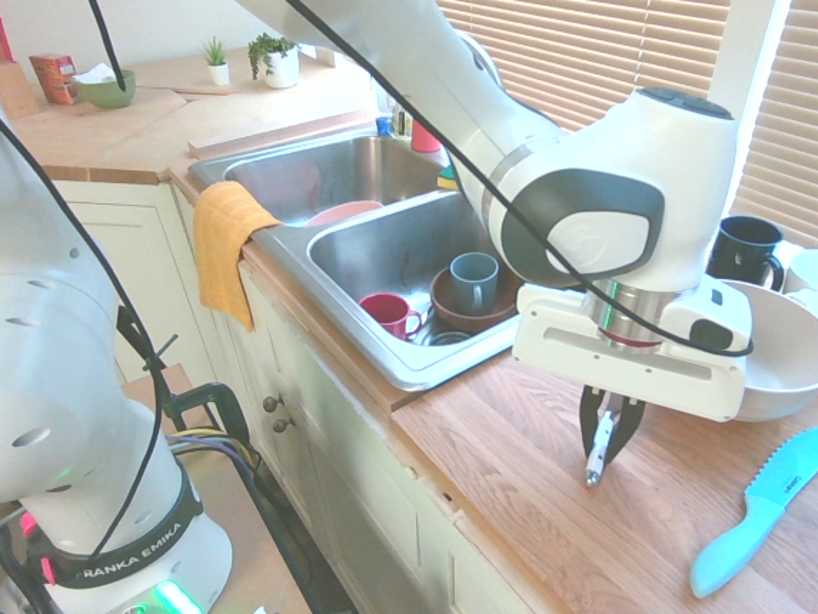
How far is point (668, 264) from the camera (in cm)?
40.4
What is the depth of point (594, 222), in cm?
35.5
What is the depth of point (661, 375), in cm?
47.4
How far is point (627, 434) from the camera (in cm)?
52.7
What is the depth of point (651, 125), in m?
0.359
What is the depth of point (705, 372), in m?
0.459
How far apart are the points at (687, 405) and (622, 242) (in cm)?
18.9
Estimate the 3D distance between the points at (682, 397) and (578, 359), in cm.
9.1
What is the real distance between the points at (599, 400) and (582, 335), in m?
0.072
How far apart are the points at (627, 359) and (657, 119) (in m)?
0.206
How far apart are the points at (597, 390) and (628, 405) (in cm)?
3.1
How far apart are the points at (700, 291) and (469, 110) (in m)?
0.222
